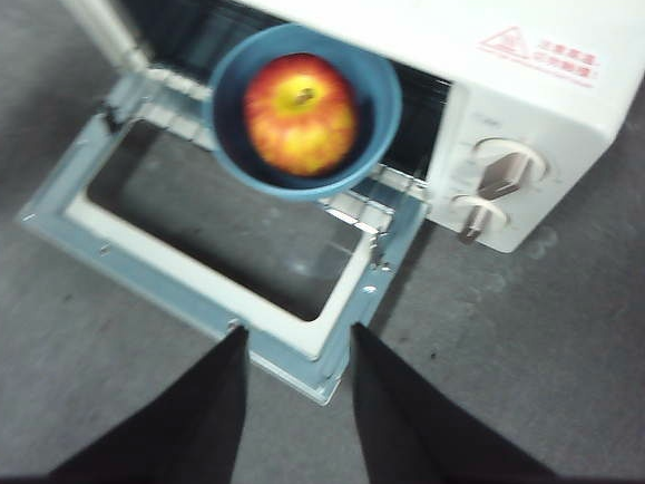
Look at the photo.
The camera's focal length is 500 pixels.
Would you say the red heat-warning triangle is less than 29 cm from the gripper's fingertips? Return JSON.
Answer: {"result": true}
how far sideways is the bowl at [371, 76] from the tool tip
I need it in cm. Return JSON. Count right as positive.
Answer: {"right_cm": 4.5}
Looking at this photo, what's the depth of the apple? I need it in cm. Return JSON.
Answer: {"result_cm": 30.2}
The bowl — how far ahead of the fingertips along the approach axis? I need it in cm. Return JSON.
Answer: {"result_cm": 21.8}
